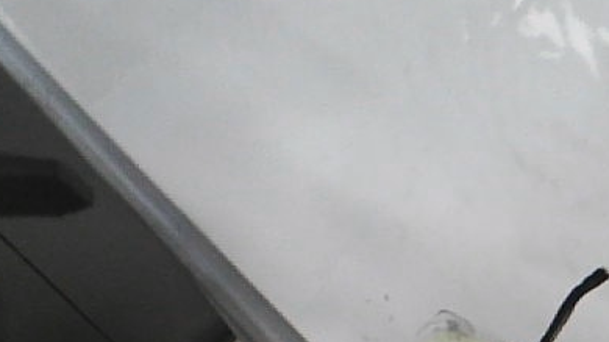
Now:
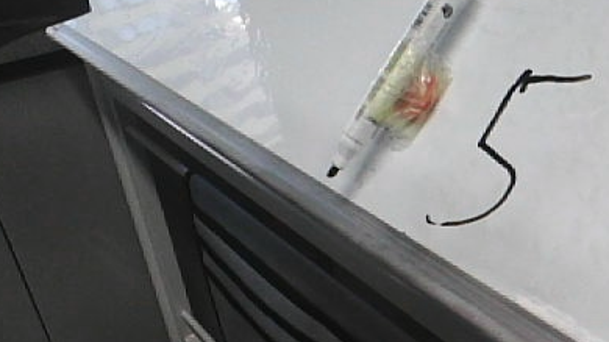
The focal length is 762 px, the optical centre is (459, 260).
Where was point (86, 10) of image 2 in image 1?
out of view
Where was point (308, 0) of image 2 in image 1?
[214, 1]
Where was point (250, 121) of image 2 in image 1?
[173, 185]
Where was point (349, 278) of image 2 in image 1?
out of view
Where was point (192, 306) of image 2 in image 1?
hidden
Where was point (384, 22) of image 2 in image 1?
[345, 87]
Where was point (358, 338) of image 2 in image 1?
out of view
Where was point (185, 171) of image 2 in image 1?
hidden
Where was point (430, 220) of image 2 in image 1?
out of view
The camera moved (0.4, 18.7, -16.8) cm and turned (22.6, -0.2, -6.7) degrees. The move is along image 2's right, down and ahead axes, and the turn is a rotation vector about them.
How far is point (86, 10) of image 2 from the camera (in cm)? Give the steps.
Same point in image 1: out of view, so can't triangulate
Estimated depth ~ 40.4 cm
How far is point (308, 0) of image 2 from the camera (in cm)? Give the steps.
Same point in image 1: (214, 1)
Lens distortion: small
Without the rotation = (214, 1) rotated by (-22.6, 0.2, 6.7) degrees = (244, 286)
Parallax in y = 286 - 0 = 286 px
Pixels from centre = 286 - 260 = 26 px
Depth = (focal length * move down - pixels from centre * move ahead) / parallax = (762 * 18.7 - 26 * (-16.8)) / 286 = (14249.4 - (-436.8)) / 286 = 14686.2 / 286 = 51.4 cm
